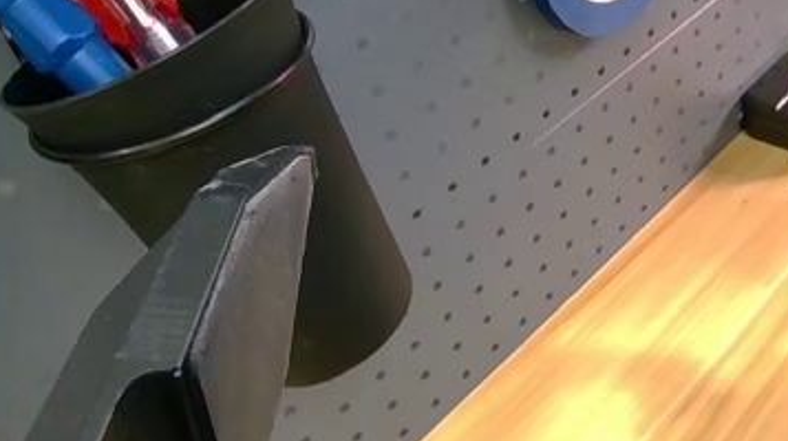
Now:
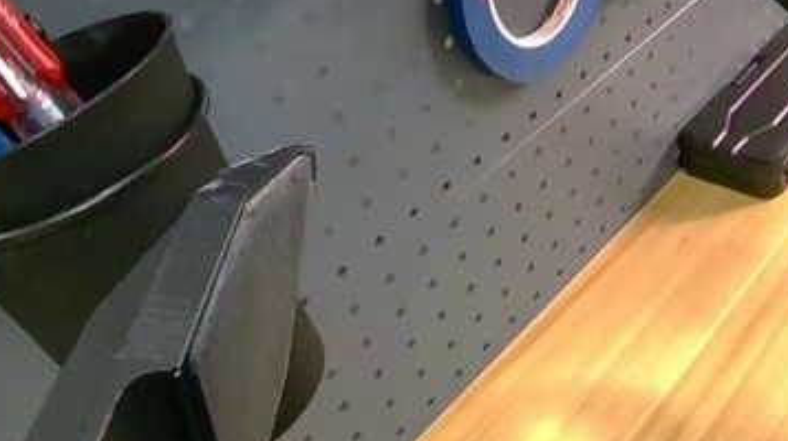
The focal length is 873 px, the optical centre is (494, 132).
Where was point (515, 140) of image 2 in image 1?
[583, 94]
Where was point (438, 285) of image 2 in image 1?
[505, 233]
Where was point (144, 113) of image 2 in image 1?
[260, 38]
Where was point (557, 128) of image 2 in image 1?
[624, 85]
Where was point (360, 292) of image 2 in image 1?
[433, 235]
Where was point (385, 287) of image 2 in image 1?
[455, 233]
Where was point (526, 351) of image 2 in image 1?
[588, 303]
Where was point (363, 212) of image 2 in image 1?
[437, 158]
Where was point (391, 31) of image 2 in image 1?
out of view
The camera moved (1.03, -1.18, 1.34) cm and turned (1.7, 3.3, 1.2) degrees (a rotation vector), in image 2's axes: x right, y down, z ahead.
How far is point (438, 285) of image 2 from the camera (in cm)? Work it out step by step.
In image 1: (505, 233)
Lens distortion: small
Without the rotation = (505, 233) rotated by (-1.7, -3.3, -1.2) degrees = (457, 260)
Disparity in y = 260 − 285 = -25 px
Pixels from centre = 260 − 132 = 128 px
Depth = (focal length × move down − pixels from centre × move ahead) / disparity = (873 × (-1.18) − 128 × 1.34) / (-25) = (-1030.14 − 171.52) / (-25) = -1201.66 / (-25) = 48.1 cm
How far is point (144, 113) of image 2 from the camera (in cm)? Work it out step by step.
In image 1: (260, 38)
Lens distortion: small
Without the rotation = (260, 38) rotated by (-1.7, -3.3, -1.2) degrees = (204, 68)
Disparity in x = 204 − 144 = 60 px
Pixels from centre = 204 − 494 = -290 px
Depth = (focal length × move right − pixels from centre × move ahead) / disparity = (873 × 1.03 − (-290) × 1.34) / 60 = (899.19 − (-388.6)) / 60 = 1287.79 / 60 = 21.5 cm
